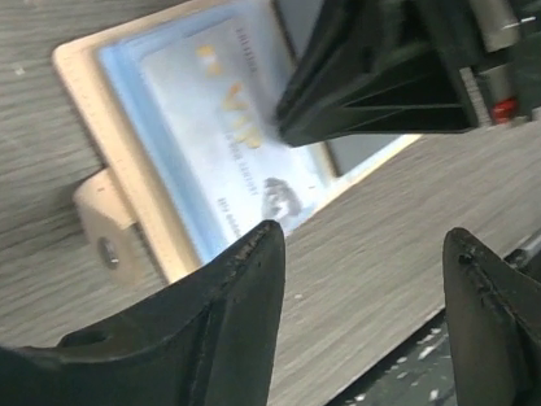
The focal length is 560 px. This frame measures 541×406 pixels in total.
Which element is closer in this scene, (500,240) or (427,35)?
(427,35)

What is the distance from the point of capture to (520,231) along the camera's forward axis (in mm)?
392

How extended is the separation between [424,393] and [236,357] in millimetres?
259

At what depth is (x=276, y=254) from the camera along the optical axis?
5.40 inches

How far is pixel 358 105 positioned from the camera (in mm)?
198

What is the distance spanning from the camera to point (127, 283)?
0.691 feet

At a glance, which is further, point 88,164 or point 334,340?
point 334,340

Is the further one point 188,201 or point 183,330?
point 188,201

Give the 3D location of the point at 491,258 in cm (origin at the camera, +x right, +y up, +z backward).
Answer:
(4.5, -1.2, -11.0)

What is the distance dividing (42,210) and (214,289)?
111 millimetres

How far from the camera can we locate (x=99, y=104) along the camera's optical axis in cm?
19.7

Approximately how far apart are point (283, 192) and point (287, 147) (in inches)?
0.76

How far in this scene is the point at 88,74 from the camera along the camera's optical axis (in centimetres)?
19.5

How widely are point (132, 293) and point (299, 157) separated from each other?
0.09 meters

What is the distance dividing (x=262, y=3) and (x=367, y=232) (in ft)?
0.41

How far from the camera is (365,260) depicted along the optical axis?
0.29 m

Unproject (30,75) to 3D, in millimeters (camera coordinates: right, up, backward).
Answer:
(-73, 40, -187)

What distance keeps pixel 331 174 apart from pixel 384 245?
0.200 ft

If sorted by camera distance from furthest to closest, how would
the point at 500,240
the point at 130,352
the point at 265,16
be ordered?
1. the point at 500,240
2. the point at 265,16
3. the point at 130,352

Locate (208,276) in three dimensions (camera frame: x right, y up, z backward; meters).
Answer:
(-0.011, -0.014, -0.108)

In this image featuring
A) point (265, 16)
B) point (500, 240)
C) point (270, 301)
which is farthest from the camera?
point (500, 240)

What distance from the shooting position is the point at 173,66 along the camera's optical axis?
205 millimetres

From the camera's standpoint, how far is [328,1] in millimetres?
184
